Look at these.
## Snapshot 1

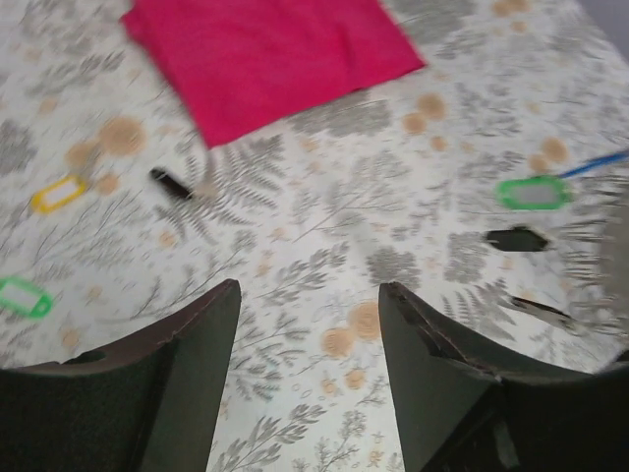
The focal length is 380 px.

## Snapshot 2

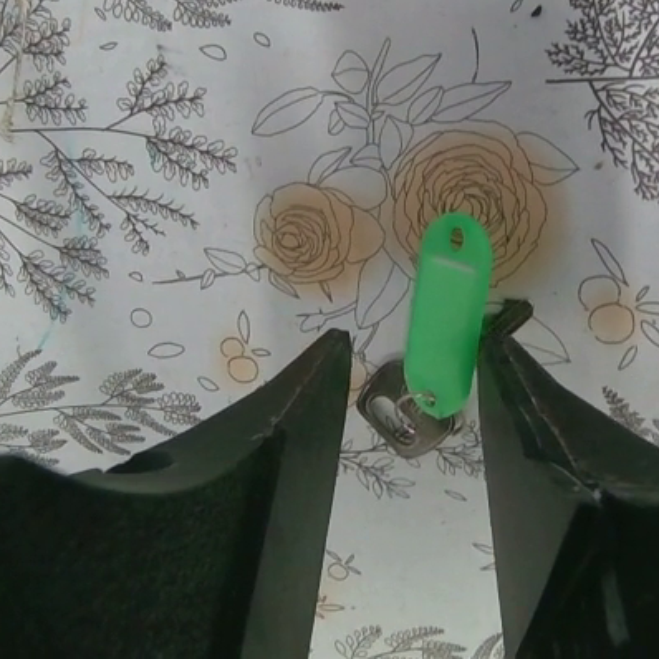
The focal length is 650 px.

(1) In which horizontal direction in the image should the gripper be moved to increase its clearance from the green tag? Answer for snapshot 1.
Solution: right
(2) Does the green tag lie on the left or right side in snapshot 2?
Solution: right
